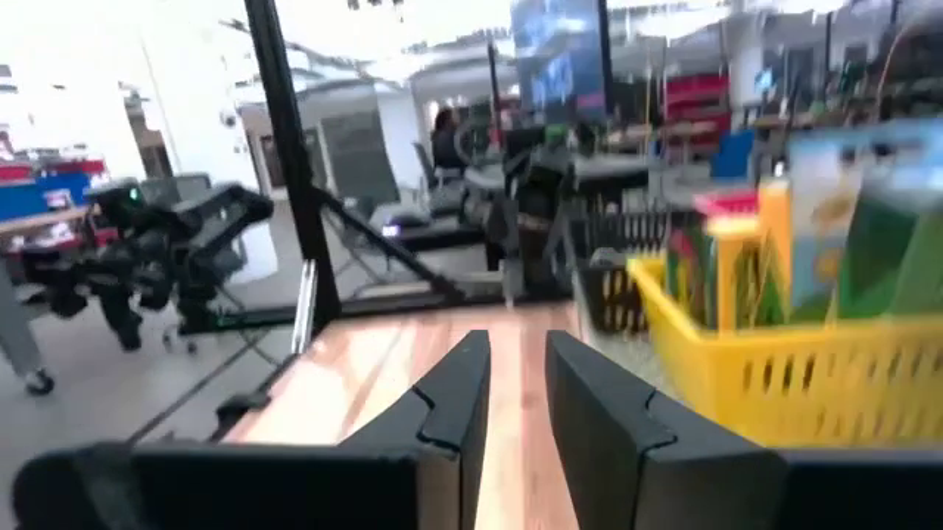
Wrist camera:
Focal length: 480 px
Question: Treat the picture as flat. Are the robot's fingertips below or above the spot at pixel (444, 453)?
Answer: The robot's fingertips appear above the spot at pixel (444, 453) in the picture.

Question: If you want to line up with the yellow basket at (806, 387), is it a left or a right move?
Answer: I'm going with right.

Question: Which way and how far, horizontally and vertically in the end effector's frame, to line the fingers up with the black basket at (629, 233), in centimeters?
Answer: It's 12.7 centimeters to the right and 6.4 centimeters down in the gripper's frame.

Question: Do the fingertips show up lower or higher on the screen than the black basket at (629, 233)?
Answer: In the picture, the fingertips appear lower than the black basket at (629, 233).

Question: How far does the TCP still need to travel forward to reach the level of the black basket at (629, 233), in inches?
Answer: 12.1 inches forward.

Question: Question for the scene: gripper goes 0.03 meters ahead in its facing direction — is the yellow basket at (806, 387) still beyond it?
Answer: yes

